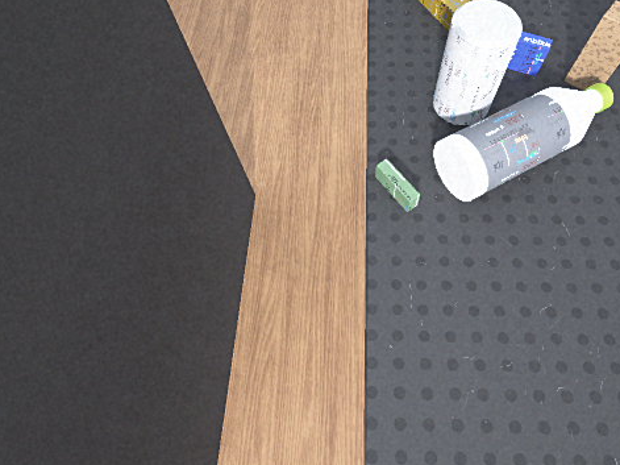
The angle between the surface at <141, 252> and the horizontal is 90°.
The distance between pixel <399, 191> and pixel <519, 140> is 12 centimetres.
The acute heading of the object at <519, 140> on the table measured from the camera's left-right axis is 27°.
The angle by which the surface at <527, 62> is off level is 90°.
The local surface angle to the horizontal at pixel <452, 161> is 90°.
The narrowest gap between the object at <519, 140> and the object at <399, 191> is 4 centimetres.
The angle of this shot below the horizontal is 66°.
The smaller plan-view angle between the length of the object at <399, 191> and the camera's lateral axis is 56°.
